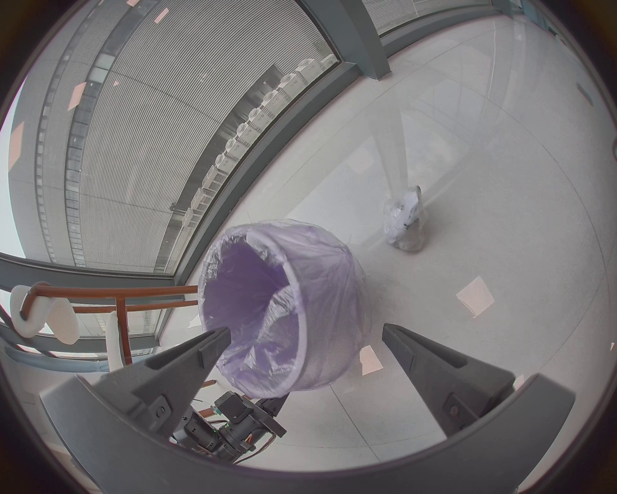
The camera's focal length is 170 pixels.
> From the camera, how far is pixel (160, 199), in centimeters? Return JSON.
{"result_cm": 50.6}
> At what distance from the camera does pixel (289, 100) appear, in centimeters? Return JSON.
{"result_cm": 45.4}
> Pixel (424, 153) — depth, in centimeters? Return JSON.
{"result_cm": 28.9}
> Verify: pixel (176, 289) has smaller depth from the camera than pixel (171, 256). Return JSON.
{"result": true}
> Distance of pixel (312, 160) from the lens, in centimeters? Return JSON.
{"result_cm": 44.7}
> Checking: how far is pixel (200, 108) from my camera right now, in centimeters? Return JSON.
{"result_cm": 35.3}
